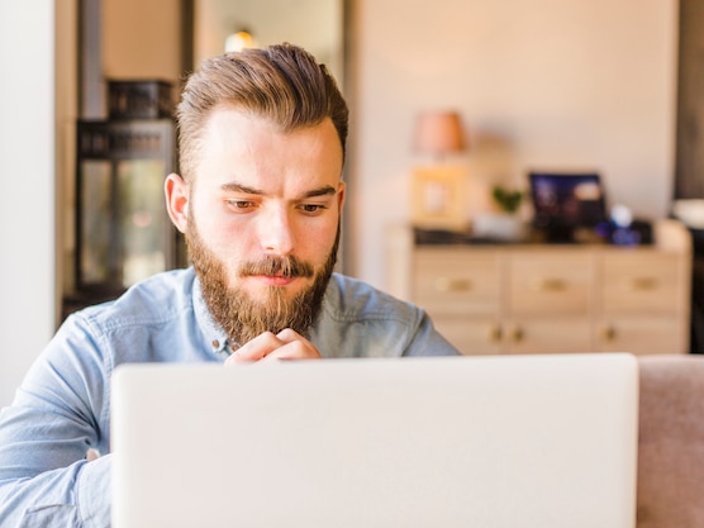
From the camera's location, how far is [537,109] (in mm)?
5063

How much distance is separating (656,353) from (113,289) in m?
2.68

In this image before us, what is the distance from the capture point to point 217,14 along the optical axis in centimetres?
451

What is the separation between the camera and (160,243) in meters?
2.98

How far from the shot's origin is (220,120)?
1289mm

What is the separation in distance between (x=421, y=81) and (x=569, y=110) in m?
0.76

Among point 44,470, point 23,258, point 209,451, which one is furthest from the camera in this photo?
point 23,258

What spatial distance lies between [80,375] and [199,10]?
11.0ft

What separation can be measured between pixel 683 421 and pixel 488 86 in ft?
11.7

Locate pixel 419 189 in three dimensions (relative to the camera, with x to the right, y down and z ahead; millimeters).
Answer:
(331, -365, 5003)

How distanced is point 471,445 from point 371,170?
4.32 meters

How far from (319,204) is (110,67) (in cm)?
225

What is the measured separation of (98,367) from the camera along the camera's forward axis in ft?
4.48

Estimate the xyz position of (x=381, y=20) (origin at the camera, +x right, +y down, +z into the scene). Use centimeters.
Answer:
(14, -118, 497)

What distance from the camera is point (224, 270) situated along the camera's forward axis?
127cm

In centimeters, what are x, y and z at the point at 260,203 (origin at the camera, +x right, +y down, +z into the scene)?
(-11, -7, 123)

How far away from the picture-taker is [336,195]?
1301 millimetres

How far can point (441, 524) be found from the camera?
0.76 m

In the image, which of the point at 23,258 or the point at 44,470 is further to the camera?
the point at 23,258

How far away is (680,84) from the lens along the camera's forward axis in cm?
506

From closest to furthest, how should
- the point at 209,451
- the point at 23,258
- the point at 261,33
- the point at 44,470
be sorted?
1. the point at 209,451
2. the point at 44,470
3. the point at 23,258
4. the point at 261,33

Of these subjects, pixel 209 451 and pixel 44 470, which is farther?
pixel 44 470

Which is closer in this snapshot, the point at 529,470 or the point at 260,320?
the point at 529,470
